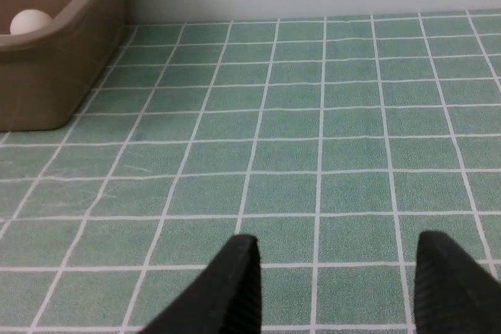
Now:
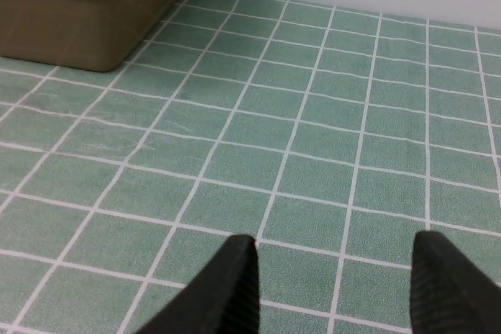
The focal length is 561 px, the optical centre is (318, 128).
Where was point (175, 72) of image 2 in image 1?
[127, 115]
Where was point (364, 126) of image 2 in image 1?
[322, 132]
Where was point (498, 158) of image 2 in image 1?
[457, 137]
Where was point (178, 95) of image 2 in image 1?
[133, 137]
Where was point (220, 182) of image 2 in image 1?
[185, 217]
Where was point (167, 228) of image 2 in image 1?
[137, 273]
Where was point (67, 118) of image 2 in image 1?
[25, 183]
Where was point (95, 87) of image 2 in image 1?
[49, 146]
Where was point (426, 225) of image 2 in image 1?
[395, 218]
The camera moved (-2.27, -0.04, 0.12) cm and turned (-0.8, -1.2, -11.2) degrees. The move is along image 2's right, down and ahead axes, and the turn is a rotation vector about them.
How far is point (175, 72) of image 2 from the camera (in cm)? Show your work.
Same point in image 1: (127, 115)
Lens distortion: small
Without the rotation = (127, 115) rotated by (0.8, 1.2, 11.2) degrees = (147, 72)
Shift in x = 147 - 175 = -28 px
Pixels from centre = 147 - 318 = -171 px
Depth = (focal length * move right - pixels from centre * move ahead) / shift = (561 * (-2.27) - (-171) * 0.12) / (-28) = (-1273.47 - (-20.52)) / (-28) = -1252.95 / (-28) = 44.7 cm
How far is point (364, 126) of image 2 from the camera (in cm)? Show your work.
Same point in image 1: (322, 132)
Lens distortion: small
Without the rotation = (322, 132) rotated by (0.8, 1.2, 11.2) degrees = (334, 126)
Shift in x = 334 - 364 = -30 px
Pixels from centre = 334 - 318 = 16 px
Depth = (focal length * move right - pixels from centre * move ahead) / shift = (561 * (-2.27) - 16 * 0.12) / (-30) = (-1273.47 - 1.92) / (-30) = -1275.39 / (-30) = 42.5 cm
